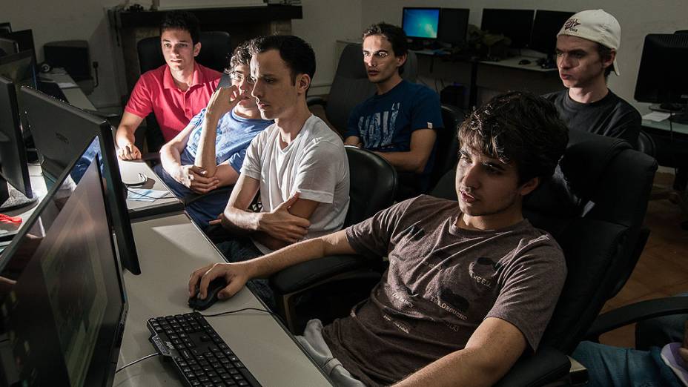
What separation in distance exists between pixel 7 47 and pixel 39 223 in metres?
2.42

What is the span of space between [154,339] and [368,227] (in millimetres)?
667

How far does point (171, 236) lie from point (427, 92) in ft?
4.92

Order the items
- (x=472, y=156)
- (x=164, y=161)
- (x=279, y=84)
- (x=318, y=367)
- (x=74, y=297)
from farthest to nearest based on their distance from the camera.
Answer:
(x=164, y=161) > (x=279, y=84) > (x=472, y=156) > (x=318, y=367) > (x=74, y=297)

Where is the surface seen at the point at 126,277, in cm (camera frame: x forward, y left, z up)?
(150, 56, -22)

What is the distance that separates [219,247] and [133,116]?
141 cm

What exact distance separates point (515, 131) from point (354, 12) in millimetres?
5867

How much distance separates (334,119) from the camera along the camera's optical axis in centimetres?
376

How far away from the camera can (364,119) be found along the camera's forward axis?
3008 millimetres

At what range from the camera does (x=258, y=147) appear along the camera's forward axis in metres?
2.12

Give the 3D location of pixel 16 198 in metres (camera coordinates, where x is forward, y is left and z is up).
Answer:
(1.95, 1.11, -0.02)

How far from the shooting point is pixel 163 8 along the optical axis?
5.54m

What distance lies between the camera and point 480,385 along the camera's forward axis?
1.14 metres

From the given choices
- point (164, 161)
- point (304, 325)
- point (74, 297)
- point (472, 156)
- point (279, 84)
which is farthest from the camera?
point (164, 161)

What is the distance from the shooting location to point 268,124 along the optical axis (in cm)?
244

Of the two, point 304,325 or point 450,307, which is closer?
point 450,307

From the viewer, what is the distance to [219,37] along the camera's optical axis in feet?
11.2

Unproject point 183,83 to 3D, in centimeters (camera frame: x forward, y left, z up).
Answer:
(311, 87, 59)

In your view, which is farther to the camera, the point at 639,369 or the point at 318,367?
the point at 639,369

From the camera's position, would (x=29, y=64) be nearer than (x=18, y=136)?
No

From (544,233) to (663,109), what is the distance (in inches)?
99.7

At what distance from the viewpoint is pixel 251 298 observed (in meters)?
1.42

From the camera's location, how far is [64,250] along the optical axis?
0.84 metres
